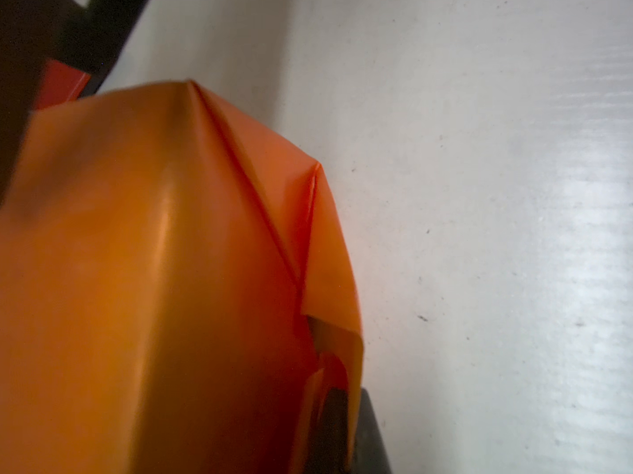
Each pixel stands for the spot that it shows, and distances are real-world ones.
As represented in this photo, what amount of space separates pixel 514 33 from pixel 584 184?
2.63 inches

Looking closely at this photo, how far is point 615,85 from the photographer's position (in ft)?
0.328

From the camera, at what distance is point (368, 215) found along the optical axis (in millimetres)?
129

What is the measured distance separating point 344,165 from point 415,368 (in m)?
0.087

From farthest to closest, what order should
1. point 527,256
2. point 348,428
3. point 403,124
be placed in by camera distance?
point 403,124 > point 527,256 > point 348,428

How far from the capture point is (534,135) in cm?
10.8

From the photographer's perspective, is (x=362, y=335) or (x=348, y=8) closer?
(x=362, y=335)

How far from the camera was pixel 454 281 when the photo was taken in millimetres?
112

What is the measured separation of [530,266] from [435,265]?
34 millimetres

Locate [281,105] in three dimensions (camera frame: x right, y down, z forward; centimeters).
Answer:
(-1.7, -6.3, 15.5)

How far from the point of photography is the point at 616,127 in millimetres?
98

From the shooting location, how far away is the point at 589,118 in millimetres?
102

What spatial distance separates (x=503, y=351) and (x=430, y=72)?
4.46 inches

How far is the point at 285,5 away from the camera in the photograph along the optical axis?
16.4 centimetres

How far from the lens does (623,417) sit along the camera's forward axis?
3.39 inches

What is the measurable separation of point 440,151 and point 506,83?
0.037 m

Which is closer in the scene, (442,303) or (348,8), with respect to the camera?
(442,303)

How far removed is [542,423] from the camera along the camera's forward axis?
0.094 m

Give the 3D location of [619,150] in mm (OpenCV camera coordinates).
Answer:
(111, -30, 97)

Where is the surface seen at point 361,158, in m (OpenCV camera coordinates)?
(0.021, -0.034, 0.134)

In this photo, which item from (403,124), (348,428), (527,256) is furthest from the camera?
(403,124)

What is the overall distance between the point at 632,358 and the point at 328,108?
0.149 meters
